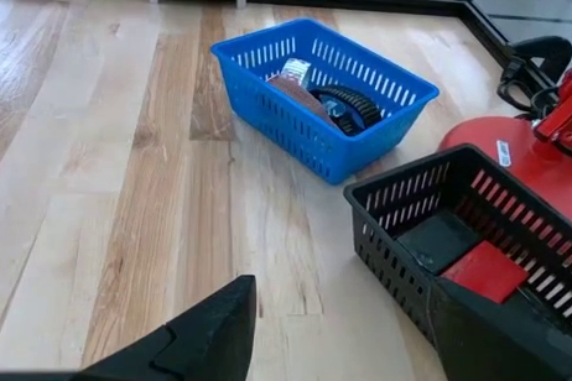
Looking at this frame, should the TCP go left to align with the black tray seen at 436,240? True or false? False
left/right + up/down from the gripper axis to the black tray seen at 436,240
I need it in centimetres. 7.6 to the right, 4.8 down
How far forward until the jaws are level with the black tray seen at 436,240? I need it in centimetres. 15.1
